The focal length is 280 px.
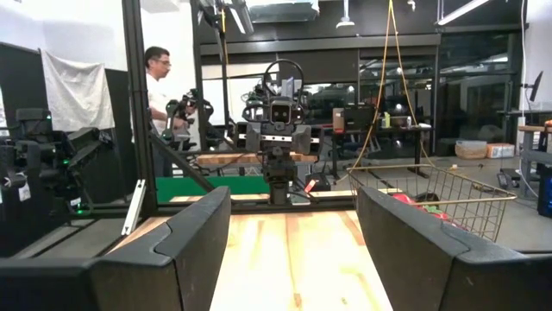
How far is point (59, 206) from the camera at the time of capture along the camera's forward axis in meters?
0.786

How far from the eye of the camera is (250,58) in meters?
4.485

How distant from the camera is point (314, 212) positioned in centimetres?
76.3

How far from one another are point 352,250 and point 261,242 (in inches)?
7.33

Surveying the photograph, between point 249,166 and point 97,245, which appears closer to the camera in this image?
point 97,245

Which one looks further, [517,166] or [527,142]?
[517,166]

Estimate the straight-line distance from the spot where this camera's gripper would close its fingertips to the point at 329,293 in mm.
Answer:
372

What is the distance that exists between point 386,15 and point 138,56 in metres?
4.504

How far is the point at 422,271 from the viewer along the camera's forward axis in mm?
69

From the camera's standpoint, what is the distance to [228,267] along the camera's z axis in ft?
1.659

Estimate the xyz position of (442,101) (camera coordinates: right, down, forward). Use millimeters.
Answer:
(2787, -861, 4636)

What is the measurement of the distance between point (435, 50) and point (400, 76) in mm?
682

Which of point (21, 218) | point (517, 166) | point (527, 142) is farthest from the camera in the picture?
point (517, 166)

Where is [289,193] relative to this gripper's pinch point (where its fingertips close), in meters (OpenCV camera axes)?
(0.029, 0.092, 0.679)

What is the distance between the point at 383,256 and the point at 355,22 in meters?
4.807

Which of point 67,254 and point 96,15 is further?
point 96,15

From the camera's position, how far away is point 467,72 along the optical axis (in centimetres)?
452.6

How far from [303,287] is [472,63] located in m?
5.391

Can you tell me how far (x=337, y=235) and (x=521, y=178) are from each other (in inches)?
151.52

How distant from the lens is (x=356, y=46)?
4.303m

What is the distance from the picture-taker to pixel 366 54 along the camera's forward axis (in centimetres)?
436.3

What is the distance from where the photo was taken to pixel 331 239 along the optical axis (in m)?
0.594

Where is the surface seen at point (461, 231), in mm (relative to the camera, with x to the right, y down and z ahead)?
(47, 19, 70)

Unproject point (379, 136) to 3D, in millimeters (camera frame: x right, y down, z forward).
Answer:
(1614, -268, 4324)

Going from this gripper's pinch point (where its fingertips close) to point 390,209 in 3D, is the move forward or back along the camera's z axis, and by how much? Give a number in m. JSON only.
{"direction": "back", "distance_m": 0.025}

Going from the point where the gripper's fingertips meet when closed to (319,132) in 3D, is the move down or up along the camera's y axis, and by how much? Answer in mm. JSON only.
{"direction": "up", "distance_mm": 64}

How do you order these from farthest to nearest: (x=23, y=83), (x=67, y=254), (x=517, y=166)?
1. (x=517, y=166)
2. (x=23, y=83)
3. (x=67, y=254)
